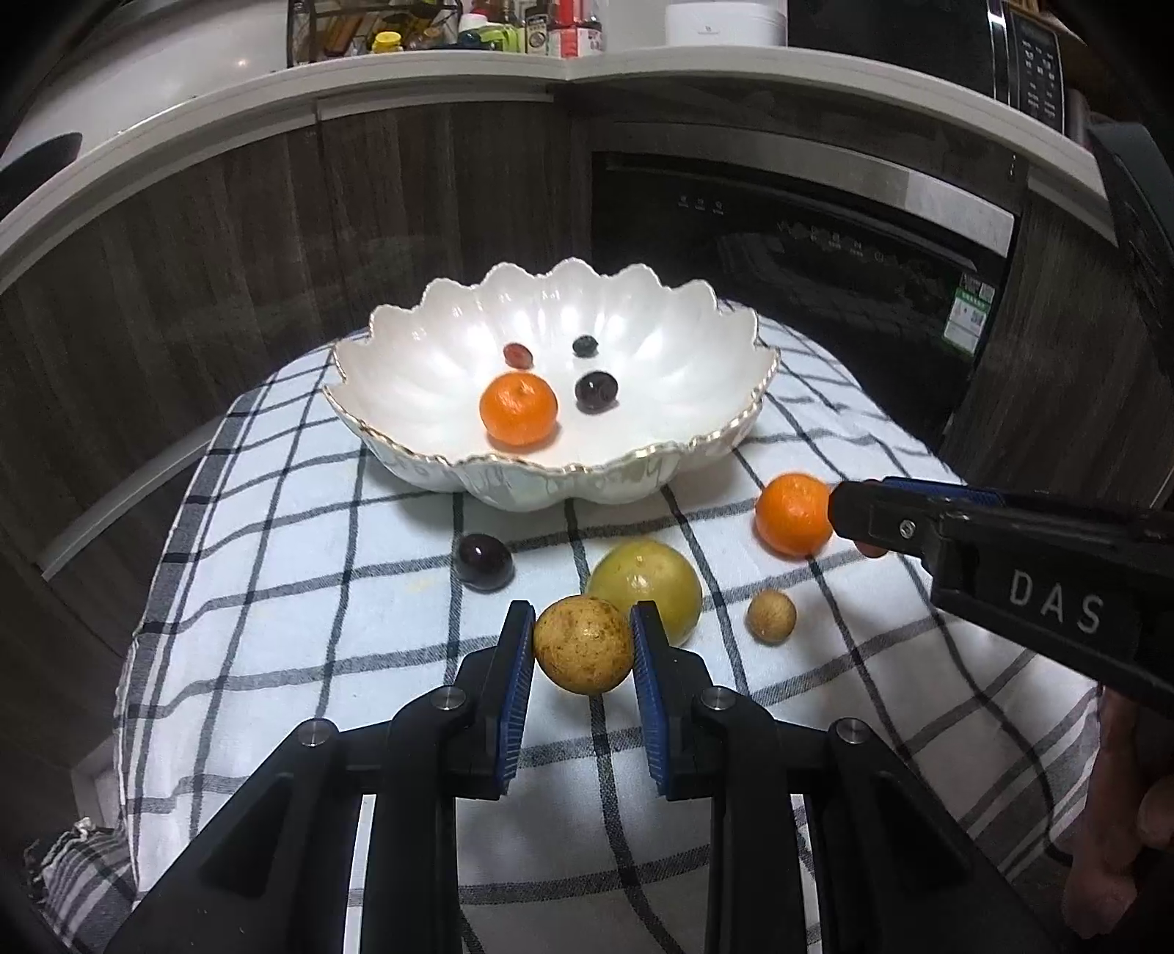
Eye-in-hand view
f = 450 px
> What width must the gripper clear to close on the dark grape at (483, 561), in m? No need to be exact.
roughly 0.03 m
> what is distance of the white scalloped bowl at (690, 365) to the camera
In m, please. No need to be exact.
About 0.32 m from the camera.
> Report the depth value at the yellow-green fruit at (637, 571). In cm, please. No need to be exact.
It's roughly 16 cm from the lens.
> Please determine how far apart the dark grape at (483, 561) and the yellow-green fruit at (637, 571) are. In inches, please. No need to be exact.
~3 in
